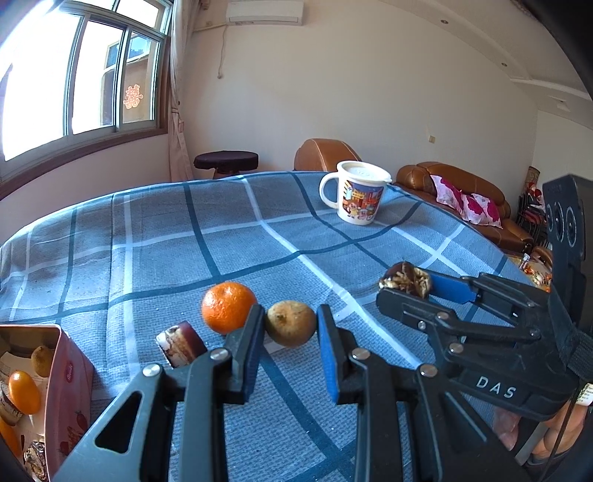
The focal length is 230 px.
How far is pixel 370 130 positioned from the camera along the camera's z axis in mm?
2115

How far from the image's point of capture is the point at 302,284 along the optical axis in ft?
0.81

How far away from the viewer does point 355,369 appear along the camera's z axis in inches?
2.90

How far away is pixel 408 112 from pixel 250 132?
1.81 m

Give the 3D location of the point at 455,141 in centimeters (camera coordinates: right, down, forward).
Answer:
(215.3, -145.9, 209.7)

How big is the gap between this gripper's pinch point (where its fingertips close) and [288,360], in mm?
62

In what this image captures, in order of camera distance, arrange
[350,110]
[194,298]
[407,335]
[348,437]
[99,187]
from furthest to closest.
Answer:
[350,110] > [99,187] > [194,298] > [407,335] > [348,437]

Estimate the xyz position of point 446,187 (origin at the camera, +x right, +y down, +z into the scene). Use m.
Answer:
(1.594, -0.680, 1.831)

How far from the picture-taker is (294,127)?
2.12 metres

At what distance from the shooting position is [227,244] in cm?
30.0

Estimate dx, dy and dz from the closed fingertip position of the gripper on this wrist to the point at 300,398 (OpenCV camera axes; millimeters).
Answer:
(8, 69, 8)

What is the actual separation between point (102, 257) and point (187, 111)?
2.45 m

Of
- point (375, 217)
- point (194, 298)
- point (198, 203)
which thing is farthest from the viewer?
point (375, 217)

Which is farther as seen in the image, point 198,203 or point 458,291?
point 198,203

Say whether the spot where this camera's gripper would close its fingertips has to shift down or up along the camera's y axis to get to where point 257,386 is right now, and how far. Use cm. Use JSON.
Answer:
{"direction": "down", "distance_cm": 6.2}

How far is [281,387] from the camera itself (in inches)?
5.73

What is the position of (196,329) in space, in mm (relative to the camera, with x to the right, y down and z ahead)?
(-82, 67, 180)

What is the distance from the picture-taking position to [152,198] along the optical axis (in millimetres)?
304

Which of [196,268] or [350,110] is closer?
[196,268]

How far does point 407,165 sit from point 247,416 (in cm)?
287.5

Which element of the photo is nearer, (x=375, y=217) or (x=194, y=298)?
(x=194, y=298)

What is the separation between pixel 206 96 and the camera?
1.86m

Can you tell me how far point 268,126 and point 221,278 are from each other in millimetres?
2302

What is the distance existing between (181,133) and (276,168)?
1.10 m

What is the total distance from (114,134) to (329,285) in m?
1.79

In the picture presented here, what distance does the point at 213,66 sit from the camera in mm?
1673

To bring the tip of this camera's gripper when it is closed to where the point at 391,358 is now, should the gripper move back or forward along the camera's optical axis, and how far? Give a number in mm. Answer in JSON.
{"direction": "forward", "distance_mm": 38}
